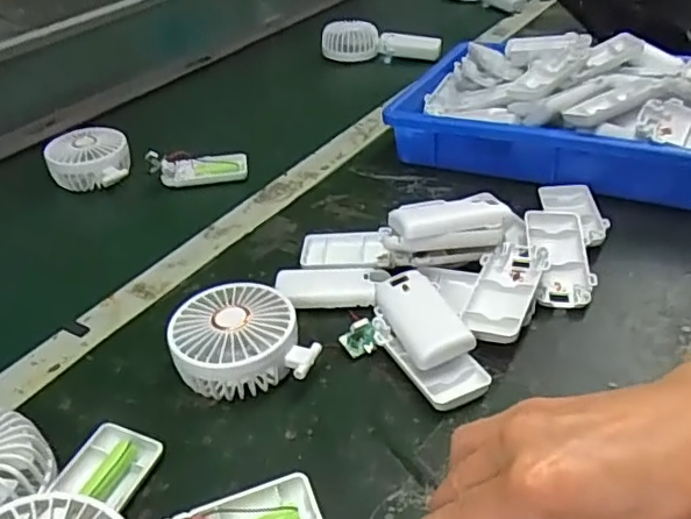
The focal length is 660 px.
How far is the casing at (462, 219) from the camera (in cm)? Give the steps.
Endpoints: (384, 237), (523, 224)
True span ≈ 11.0 cm
Span in the image = √((523 - 384)² + (237 - 224)²) = 140 px
Depth = focal length · true span / span in the image = 660 · 11.0 / 140 = 51.9 cm
